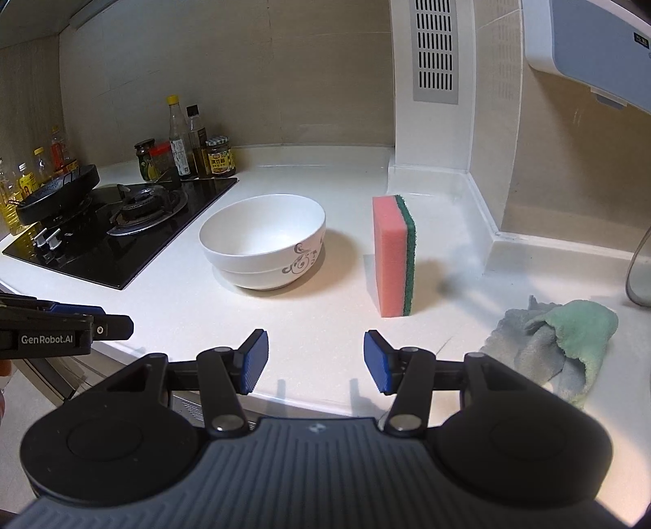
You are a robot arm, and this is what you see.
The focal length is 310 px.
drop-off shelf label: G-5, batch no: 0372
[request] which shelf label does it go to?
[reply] It goes to shelf G-5.
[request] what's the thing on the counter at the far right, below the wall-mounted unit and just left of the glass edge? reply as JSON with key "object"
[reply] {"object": "crumpled grey and green cloth"}
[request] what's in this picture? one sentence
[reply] A black gripper with blue-tipped fingers faces a white kitchen counter with a bowl, a pink and green sponge, crumpled cloths, and a gas hob with bottles and jars behind it.
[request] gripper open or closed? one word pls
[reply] Open
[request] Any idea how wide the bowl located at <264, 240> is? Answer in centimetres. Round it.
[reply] about 14 centimeters
